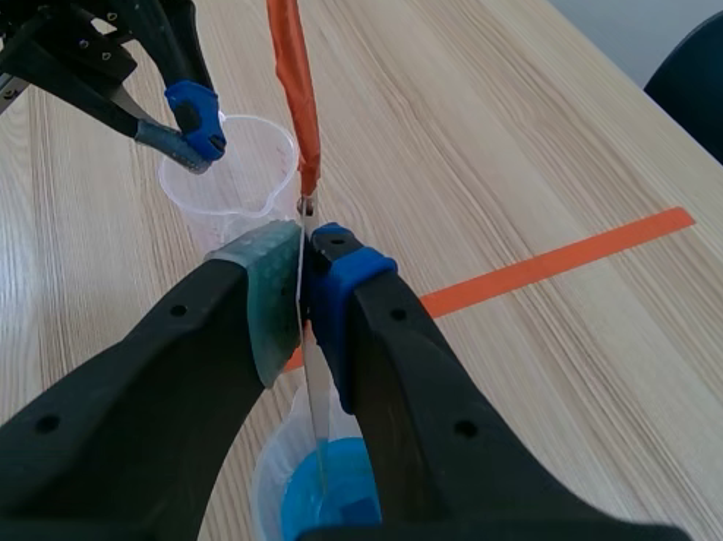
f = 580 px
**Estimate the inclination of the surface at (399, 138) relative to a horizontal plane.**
roughly 0°

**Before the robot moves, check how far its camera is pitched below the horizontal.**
roughly 58°

